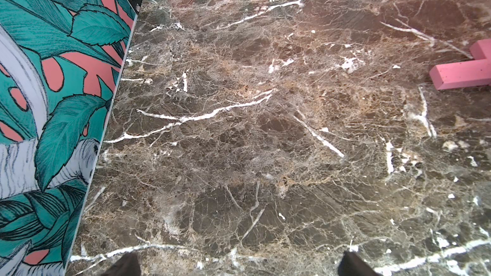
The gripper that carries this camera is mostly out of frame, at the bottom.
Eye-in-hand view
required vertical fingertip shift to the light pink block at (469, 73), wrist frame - up: 4.0cm
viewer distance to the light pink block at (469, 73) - 27.4cm
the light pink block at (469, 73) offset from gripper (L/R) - right: 30.0cm
